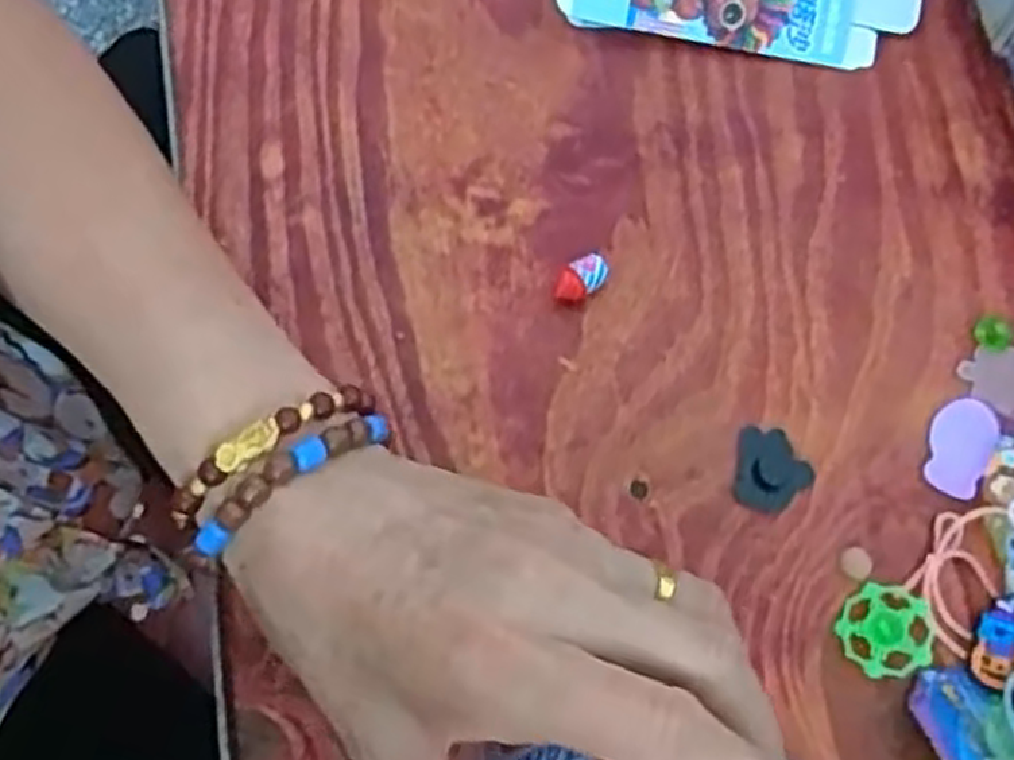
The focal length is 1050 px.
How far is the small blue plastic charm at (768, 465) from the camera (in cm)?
36.4
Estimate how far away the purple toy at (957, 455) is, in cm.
36.9
